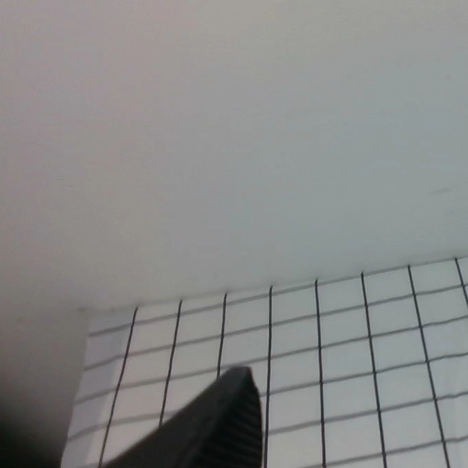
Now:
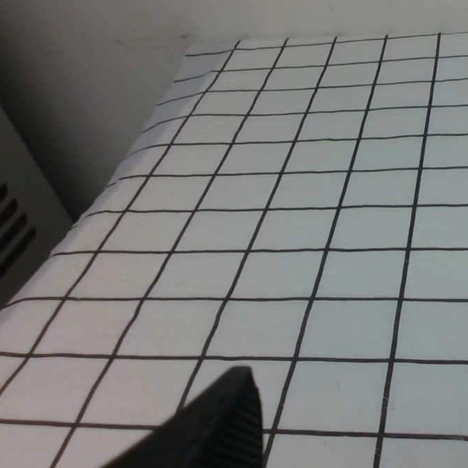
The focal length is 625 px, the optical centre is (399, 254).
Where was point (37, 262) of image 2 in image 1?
out of view
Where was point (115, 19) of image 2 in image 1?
[12, 307]
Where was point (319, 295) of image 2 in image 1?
out of view
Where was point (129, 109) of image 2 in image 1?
[40, 364]
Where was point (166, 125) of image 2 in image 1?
[89, 440]
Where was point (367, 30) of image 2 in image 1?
[251, 282]
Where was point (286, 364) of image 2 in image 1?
out of view
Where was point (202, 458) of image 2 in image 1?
on the gripper
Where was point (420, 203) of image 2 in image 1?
out of view
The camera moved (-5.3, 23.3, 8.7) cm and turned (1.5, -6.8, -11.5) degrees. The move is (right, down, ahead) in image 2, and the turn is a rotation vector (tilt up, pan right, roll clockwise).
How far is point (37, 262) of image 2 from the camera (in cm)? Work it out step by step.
In image 1: out of view, so can't triangulate
Depth by eye ~ 64.6 cm
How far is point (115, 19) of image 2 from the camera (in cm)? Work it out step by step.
In image 1: (12, 307)
Lens distortion: small
Without the rotation = (12, 307) rotated by (-1.5, 6.8, 11.5) degrees = (103, 253)
Parallax in y = 253 - 19 = 234 px
Pixels from centre = 253 - 254 = -1 px
Depth = (focal length * move down - pixels from centre * move ahead) / parallax = (625 * 23.3 - (-1) * 8.7) / 234 = (14562.5 - (-8.7)) / 234 = 14571.2 / 234 = 62.3 cm
